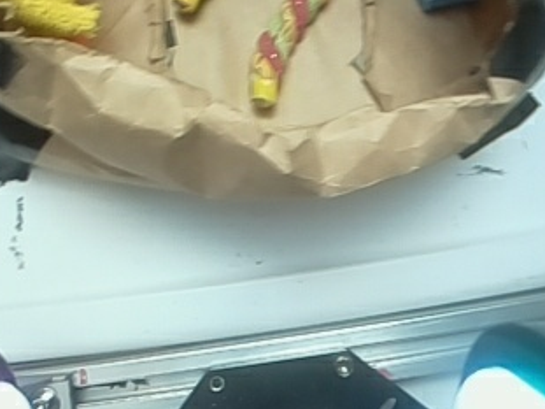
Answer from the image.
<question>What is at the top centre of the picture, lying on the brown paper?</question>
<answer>A twisted red, green and yellow stick-like item</answer>
<question>How far from pixel (212, 30) is the paper bag basin at pixel (221, 121), in mm? Roughly is fine. Leave out the unit.</question>
<answer>124</answer>
<question>what depth is pixel (291, 88) at
Use mm. Roughly is fine. Leave out the unit.</question>
<answer>298</answer>
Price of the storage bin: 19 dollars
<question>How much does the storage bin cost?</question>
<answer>19 dollars</answer>
<question>Is the paper bag basin at pixel (221, 121) nearer to the point the photo was taken from than pixel (132, 32)?</question>
<answer>Yes</answer>
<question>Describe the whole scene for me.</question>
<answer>A container lined with crumpled brown paper sits on a white surface, holding a twisted red, green and yellow item and some other yellow things. Below it runs a metal rail, and a black part with screws sticks up from the bottom edge. A glowing bluish-white light shows in the lower right corner.</answer>
<question>Of pixel (99, 146) and pixel (211, 241), which is a longer way from the camera?</question>
<answer>pixel (211, 241)</answer>
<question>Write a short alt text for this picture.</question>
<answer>A brown-paper-lined container with colourful items inside, seen from above on a white surface.</answer>
